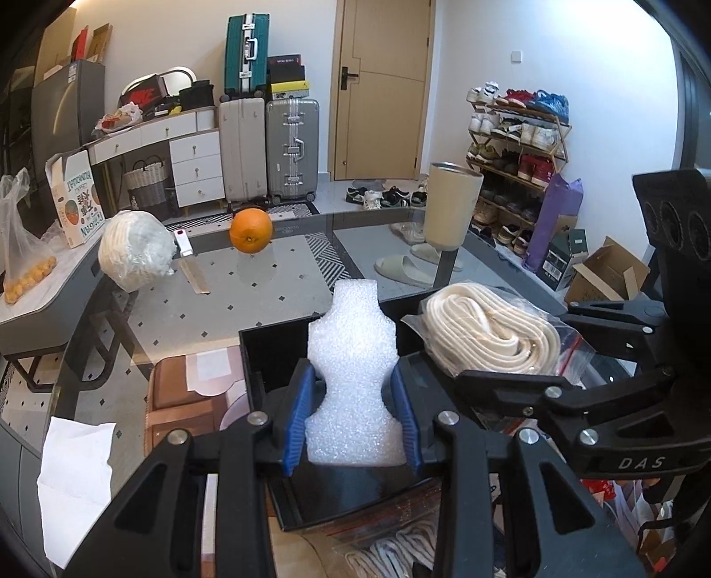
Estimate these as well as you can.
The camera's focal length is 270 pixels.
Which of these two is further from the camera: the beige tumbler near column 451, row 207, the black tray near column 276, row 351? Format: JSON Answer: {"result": "beige tumbler"}
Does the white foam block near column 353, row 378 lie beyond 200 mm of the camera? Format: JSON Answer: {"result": false}
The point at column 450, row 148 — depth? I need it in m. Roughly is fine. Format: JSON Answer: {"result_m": 2.03}
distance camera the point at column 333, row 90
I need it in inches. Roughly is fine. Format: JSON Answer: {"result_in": 69}
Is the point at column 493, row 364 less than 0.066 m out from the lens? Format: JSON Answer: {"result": false}
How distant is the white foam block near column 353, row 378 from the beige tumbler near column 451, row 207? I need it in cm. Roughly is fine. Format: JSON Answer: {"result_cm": 34}
